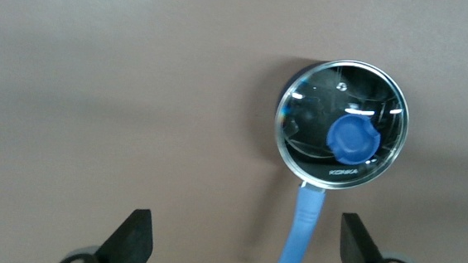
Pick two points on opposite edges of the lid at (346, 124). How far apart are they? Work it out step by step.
Real span ≈ 16.8 cm
Edge pixels: (276, 124), (407, 124)
Apparent span = 407 - 276 = 131 px
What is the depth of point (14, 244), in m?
0.516
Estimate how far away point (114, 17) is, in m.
0.448
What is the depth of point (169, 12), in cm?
45.1
